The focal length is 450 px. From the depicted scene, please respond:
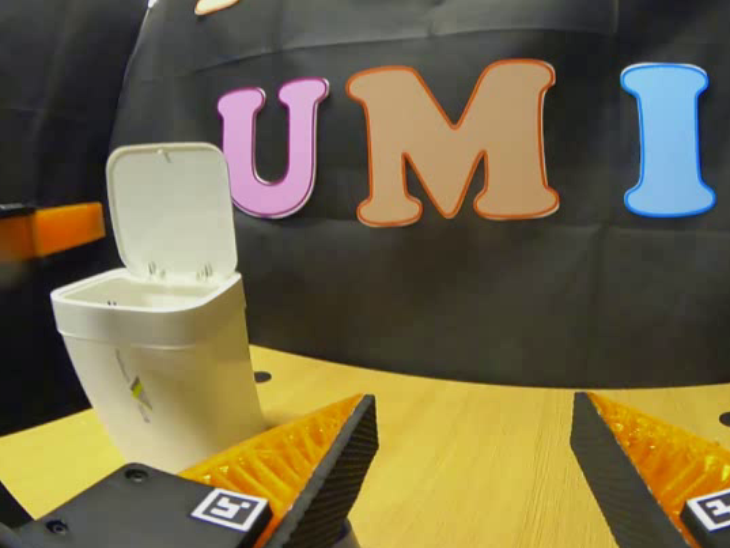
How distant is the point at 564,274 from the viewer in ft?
2.223

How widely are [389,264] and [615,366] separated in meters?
0.454

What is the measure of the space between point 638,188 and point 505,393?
0.451 meters

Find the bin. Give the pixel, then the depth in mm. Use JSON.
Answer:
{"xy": [165, 371], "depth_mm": 398}

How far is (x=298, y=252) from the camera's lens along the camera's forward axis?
904 mm

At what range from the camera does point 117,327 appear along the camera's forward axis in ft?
1.235

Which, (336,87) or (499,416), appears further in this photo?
(336,87)

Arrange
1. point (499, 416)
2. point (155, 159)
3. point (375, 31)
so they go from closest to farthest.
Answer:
1. point (155, 159)
2. point (499, 416)
3. point (375, 31)

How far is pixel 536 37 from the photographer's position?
0.618 metres

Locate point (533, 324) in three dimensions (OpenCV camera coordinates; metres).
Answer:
(0.283, 0.100, 0.719)

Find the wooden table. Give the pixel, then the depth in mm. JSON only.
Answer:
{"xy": [480, 480], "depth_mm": 489}

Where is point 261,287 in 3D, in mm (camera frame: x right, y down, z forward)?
(-228, 35, 968)

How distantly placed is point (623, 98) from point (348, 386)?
0.736 m

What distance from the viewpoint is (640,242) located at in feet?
1.999

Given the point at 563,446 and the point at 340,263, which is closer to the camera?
the point at 563,446

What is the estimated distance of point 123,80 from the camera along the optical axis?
1204mm

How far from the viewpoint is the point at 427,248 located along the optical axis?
2.549 feet

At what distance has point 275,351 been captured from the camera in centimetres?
97.3

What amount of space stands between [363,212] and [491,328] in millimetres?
331
